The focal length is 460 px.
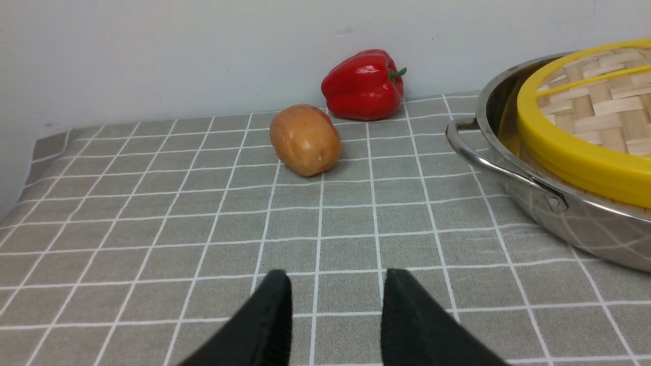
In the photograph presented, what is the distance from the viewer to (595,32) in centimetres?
53.5

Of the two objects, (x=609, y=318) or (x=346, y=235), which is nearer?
(x=609, y=318)

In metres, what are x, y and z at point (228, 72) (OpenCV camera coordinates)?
(-0.121, -0.142, 0.562)

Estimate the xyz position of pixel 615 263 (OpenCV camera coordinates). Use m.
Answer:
(0.200, 0.052, 0.320)

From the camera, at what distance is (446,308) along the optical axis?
0.30 meters

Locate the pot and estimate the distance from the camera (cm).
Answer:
[559, 223], 31.2 cm

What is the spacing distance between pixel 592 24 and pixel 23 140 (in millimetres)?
727

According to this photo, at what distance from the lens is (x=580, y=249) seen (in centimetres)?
33.3

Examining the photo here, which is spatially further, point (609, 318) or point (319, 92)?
point (319, 92)

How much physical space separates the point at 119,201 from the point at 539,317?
1.211 ft

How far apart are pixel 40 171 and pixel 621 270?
550 mm

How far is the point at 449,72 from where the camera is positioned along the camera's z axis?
56.3 cm

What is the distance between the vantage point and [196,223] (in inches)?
15.71

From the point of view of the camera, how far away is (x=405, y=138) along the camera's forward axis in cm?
49.0

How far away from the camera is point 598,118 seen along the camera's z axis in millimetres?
322

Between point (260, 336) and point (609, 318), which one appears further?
point (609, 318)

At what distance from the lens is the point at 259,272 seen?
1.123 ft

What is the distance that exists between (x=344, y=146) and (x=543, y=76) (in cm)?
20.0
